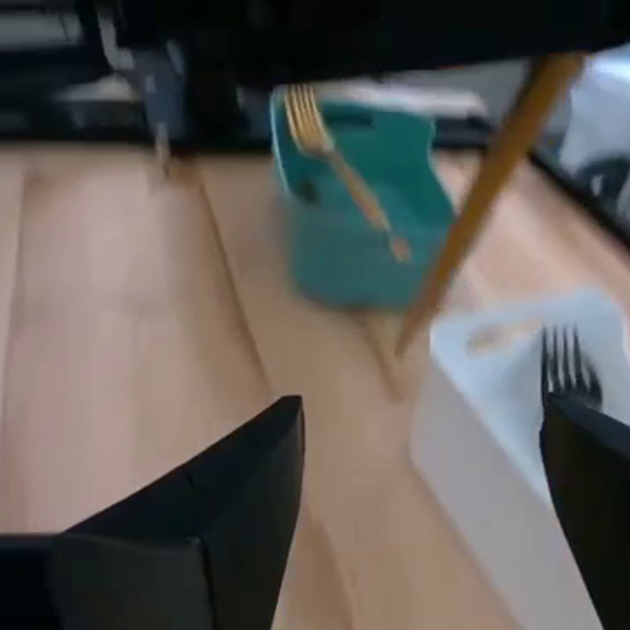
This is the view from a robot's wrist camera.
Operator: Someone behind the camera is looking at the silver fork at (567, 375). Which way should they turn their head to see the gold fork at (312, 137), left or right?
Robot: Left.
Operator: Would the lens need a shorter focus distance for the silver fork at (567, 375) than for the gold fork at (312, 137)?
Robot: Yes.
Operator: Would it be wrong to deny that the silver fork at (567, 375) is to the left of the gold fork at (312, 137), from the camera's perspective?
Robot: No.
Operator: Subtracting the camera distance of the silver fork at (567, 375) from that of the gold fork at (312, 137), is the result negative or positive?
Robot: Positive.
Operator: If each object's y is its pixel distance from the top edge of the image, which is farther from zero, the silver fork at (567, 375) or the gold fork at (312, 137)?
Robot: The silver fork.
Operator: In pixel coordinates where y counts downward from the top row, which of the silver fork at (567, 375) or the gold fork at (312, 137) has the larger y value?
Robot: The silver fork.
